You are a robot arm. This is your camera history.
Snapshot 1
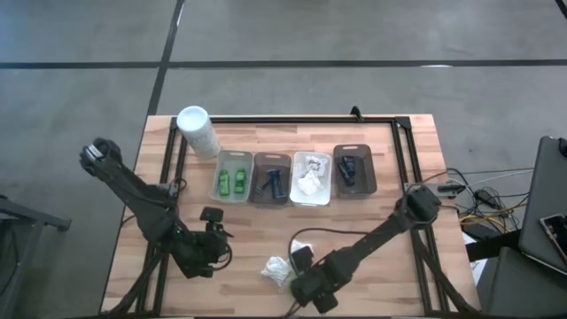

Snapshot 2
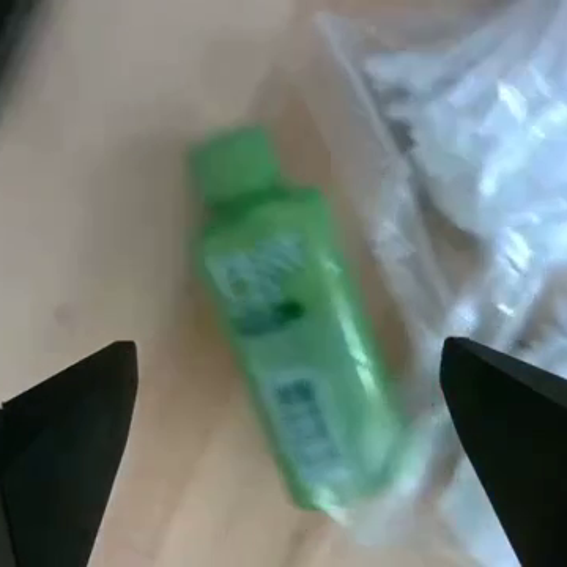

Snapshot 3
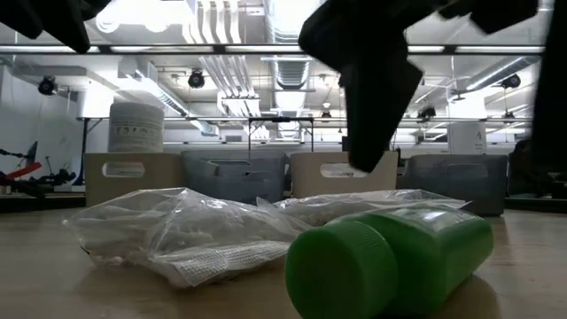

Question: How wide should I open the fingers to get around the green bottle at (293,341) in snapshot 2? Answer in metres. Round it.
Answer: 0.03

